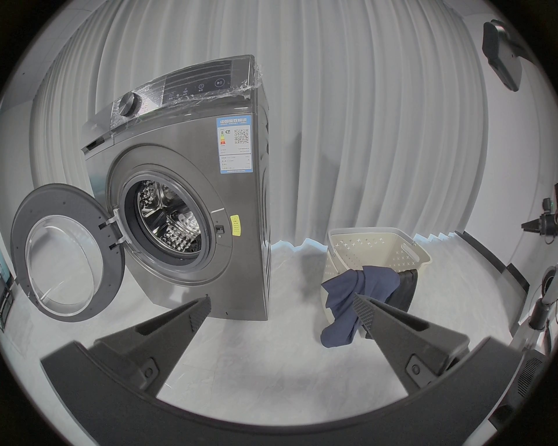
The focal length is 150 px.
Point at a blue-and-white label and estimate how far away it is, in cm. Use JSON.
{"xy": [235, 145], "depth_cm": 26.2}
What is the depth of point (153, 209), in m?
0.603
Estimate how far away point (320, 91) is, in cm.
65.2
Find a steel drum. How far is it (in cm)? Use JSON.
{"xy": [168, 218], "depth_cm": 67.0}
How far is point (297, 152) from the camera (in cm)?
77.4
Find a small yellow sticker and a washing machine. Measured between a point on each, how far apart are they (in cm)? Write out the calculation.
Small yellow sticker: pixel (235, 225), depth ≈ 34.3 cm
Washing machine: pixel (192, 191), depth ≈ 31.7 cm
Difference in the image plane ≈ 12.6 cm
Depth difference = 34.3 - 31.7 = 2.6 cm
Total distance = √(difference in the image plane² + depth difference²) = √(12.6² + 2.6²) = 12.9 cm
